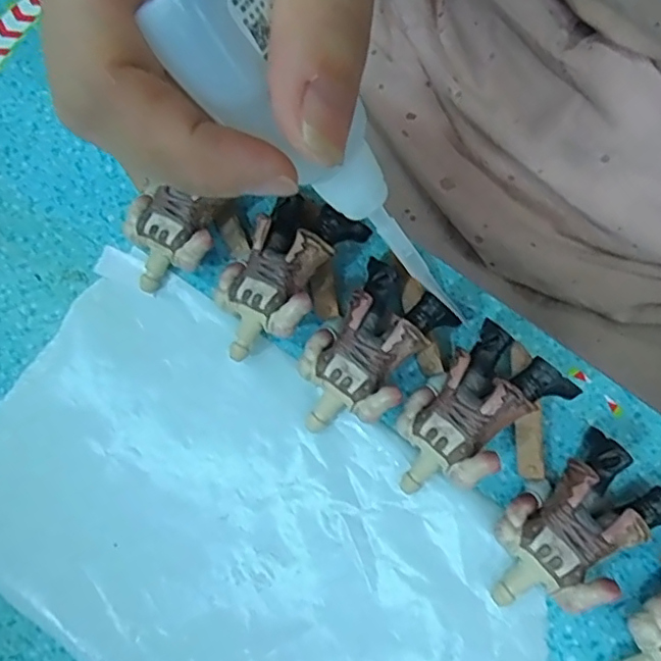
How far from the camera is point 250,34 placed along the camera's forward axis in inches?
4.49

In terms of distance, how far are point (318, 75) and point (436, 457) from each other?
0.124 meters

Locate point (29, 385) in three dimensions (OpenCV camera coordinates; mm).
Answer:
(-107, 19, 212)

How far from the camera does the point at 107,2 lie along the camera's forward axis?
10.6cm

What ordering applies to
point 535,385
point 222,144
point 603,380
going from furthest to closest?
point 603,380 > point 535,385 > point 222,144

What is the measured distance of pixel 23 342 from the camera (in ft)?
0.711

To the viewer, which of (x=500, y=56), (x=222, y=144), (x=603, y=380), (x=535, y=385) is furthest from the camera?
(x=500, y=56)

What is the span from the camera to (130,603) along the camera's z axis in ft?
0.640

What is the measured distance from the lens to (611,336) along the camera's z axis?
353 millimetres

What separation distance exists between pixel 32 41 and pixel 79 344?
0.127 metres

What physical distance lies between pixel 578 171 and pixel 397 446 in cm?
19.4

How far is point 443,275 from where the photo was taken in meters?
0.218

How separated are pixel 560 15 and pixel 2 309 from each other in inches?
11.14

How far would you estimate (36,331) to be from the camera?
21.7cm

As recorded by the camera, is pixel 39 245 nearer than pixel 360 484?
No

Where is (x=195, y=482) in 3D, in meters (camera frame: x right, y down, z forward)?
(-0.046, 0.052, 0.203)

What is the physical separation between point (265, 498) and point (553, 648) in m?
0.103

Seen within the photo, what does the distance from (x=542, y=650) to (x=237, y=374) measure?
0.134 m

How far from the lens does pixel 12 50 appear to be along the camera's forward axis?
0.238 metres

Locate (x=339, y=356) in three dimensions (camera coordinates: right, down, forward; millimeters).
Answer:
(3, 9, 196)

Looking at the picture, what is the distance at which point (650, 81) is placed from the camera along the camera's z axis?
27.1 centimetres

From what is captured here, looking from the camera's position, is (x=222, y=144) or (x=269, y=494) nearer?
(x=222, y=144)
